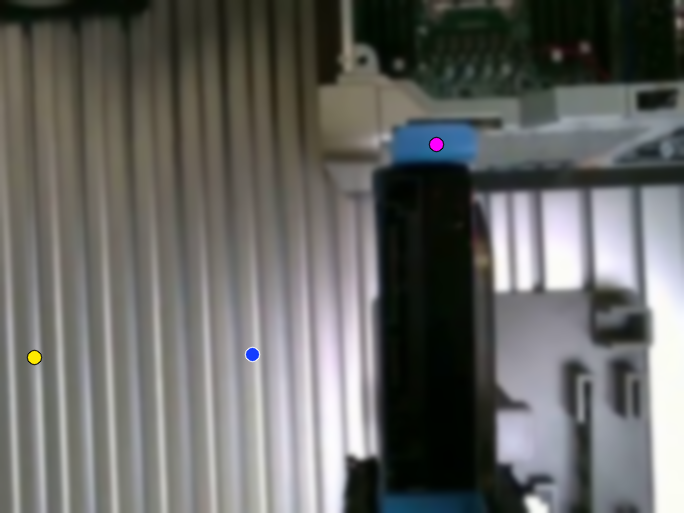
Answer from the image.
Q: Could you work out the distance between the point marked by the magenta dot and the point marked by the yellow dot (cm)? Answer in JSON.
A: {"answer_cm": 45.6}
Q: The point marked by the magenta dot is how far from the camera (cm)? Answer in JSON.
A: {"answer_cm": 11.7}
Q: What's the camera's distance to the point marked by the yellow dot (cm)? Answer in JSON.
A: {"answer_cm": 47.5}
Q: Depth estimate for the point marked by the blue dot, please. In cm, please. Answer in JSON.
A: {"answer_cm": 45.8}
